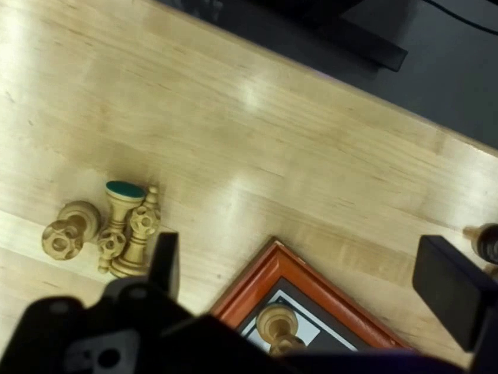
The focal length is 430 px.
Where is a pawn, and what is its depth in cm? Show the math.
Pixel: (275, 319)
Endpoints: (259, 335), (297, 322)
Apparent size = sqrt((297 - 259)**2 + (335 - 322)**2) = 40 px
Physical size ~ 2.9 cm
Depth = focal length * physical size / apparent size = 430 * 2.9 / 40 = 31.2 cm
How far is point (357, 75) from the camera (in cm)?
127.1
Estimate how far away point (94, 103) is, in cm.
30.5
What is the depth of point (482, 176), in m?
0.33
